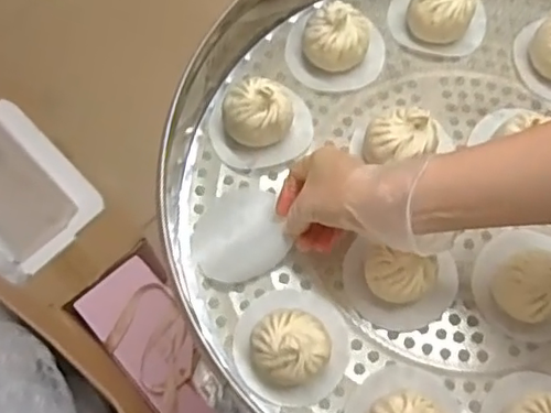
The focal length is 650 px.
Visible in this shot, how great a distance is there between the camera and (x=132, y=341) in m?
1.010

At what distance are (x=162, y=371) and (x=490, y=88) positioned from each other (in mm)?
648

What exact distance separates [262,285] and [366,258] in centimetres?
9.3

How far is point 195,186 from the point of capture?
595 millimetres

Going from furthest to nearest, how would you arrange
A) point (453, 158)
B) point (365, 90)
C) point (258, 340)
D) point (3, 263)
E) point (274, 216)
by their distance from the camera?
1. point (3, 263)
2. point (365, 90)
3. point (274, 216)
4. point (258, 340)
5. point (453, 158)

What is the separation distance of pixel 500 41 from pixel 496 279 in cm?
24.6

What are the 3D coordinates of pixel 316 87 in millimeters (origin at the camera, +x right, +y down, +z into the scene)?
(40, -115, 633)

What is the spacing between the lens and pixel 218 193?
59.6 cm

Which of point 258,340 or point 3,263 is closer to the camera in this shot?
point 258,340

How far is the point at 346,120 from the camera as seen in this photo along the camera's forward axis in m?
0.620

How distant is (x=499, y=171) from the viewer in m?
0.411

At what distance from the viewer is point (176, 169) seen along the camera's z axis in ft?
1.989

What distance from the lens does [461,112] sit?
0.623m

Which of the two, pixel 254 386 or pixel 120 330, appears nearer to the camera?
pixel 254 386

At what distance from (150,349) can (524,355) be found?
0.623 m

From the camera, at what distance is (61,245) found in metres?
1.048

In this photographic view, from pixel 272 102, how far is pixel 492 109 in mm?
218

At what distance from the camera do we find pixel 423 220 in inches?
17.65

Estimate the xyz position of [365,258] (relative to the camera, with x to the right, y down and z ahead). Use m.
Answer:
(0.075, 0.043, 0.546)

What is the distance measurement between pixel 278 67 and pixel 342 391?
1.017 ft

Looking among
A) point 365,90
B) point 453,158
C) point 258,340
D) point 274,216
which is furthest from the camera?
point 365,90

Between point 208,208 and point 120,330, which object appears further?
point 120,330

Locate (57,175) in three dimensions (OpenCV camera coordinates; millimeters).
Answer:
(-360, -51, 1083)
